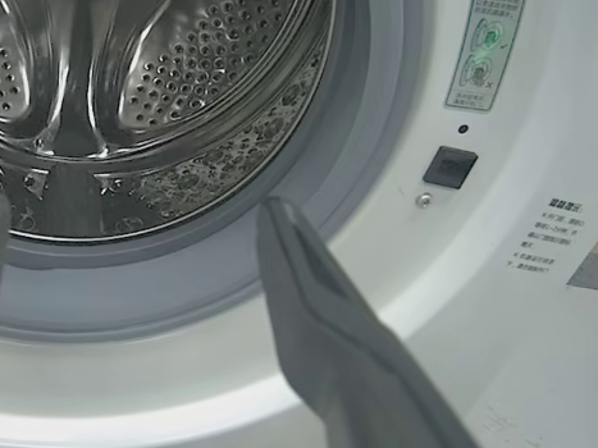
<question>How far is pixel 537,269 from where the picture was taken in cm? No need to be exact.</question>
<answer>39</answer>
<question>Distance from pixel 539,209 to pixel 537,269 in cm? No need to be exact.</question>
<answer>4</answer>
<question>Could you work out the distance between pixel 338,187 and pixel 542,170 in cm? No need to be exact.</question>
<answer>10</answer>
<question>Give me the depth of pixel 411,219. (in cm) No need to be exact.</question>
<answer>37</answer>
